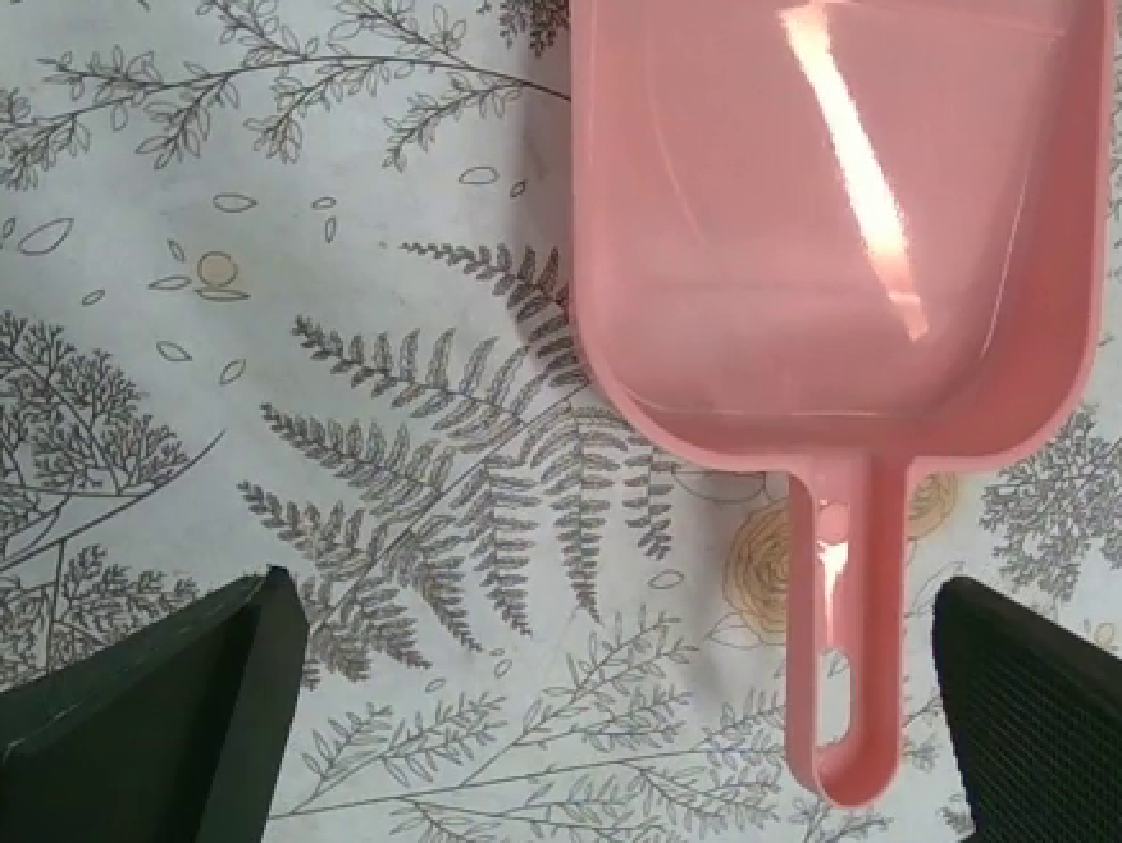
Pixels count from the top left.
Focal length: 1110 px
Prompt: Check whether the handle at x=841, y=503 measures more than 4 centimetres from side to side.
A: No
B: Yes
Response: A: No

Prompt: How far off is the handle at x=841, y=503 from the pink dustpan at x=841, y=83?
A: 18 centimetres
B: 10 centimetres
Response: B: 10 centimetres

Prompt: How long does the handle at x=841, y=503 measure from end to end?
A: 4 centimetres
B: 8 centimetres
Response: B: 8 centimetres

